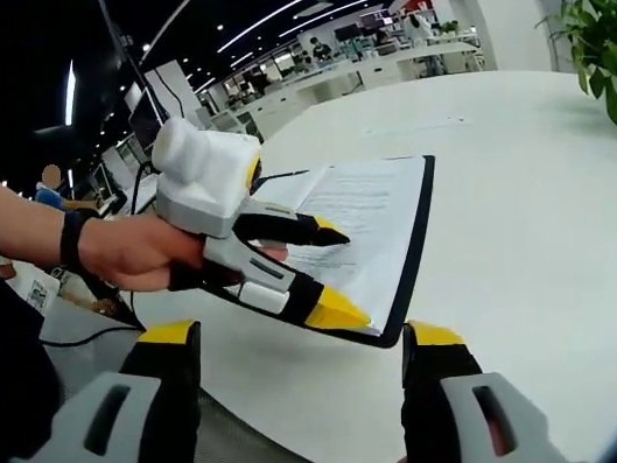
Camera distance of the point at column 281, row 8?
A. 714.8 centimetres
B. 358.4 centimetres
B
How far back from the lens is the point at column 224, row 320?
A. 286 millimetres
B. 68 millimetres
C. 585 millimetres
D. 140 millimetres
A
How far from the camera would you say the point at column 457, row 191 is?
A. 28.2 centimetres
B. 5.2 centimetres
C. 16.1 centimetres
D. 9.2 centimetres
A
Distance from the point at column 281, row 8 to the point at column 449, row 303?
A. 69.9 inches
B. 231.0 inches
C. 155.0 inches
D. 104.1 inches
B
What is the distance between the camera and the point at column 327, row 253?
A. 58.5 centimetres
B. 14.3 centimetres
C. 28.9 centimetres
C
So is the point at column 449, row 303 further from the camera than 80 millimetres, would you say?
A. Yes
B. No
A
